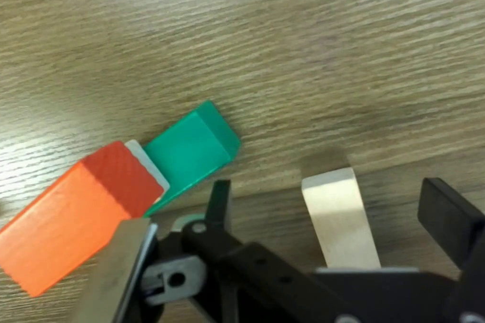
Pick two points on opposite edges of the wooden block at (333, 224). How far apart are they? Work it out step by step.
Actual span ≈ 2.9 cm
Edges: (315, 230), (366, 215)
Span in the image = √((366 - 315)² + (230 - 215)²) = 53 px
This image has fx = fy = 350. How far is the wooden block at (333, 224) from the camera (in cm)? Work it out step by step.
Depth = focal length × actual span / span in the image = 350 × 2.9 / 53 = 19.2 cm
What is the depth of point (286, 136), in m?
0.189
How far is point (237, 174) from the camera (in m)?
0.198
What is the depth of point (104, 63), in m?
0.183
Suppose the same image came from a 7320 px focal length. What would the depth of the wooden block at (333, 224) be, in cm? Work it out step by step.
Depth = focal length × actual span / span in the image = 7320 × 2.9 / 53 = 400.5 cm
